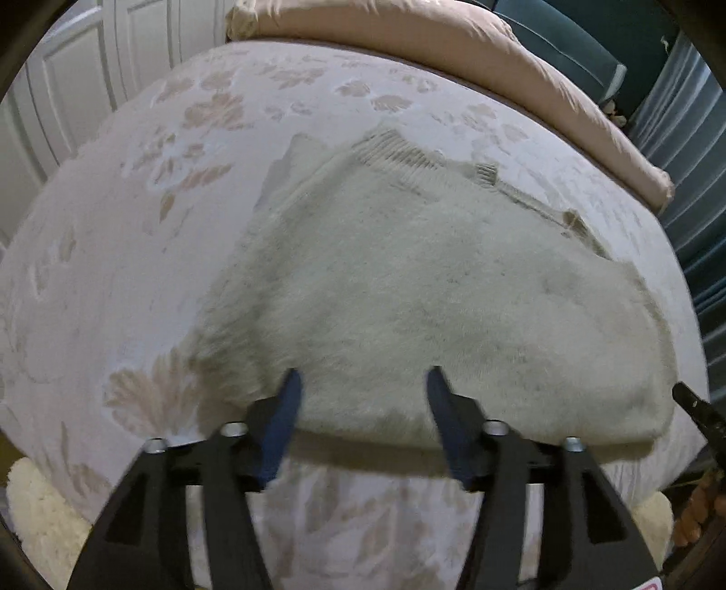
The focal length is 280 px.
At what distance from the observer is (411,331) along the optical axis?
0.174 meters

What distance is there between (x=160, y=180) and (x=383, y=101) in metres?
0.321

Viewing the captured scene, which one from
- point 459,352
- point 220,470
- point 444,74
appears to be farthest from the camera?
point 444,74

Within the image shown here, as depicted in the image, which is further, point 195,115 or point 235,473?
point 195,115

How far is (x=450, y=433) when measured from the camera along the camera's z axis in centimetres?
8.6

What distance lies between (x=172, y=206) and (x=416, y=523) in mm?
291

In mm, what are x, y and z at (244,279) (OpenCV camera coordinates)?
(-77, -17, 170)

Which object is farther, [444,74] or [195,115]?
[444,74]

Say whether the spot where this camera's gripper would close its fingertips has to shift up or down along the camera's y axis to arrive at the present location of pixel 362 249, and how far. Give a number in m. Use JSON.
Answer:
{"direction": "up", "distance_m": 0.074}

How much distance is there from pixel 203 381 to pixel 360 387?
0.302ft

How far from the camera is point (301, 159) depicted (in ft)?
0.764

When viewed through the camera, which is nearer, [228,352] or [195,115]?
[228,352]

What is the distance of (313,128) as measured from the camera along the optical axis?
0.871 ft

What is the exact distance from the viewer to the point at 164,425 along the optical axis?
12.1cm

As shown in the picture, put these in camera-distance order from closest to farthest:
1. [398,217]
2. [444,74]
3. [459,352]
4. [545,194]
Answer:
[459,352], [398,217], [545,194], [444,74]

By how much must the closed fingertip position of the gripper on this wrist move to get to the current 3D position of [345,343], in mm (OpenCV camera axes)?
(-11, -12, 32)

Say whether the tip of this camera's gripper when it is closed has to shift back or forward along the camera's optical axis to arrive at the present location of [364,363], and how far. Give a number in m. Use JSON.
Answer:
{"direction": "forward", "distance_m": 0.029}

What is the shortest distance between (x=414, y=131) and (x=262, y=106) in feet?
0.648

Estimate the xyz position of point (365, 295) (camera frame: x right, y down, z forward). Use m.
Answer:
(0.001, -0.006, 0.180)

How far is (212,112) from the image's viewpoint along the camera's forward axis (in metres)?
0.248

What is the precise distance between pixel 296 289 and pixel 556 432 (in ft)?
0.715

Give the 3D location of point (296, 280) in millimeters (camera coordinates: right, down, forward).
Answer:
(-43, -15, 175)

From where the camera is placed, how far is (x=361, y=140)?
10.76 inches

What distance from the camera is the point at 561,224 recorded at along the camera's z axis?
0.934 feet

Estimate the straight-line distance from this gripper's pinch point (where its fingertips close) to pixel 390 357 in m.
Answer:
0.038

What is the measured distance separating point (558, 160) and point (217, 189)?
0.633 meters

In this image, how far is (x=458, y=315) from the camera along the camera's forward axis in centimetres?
18.5
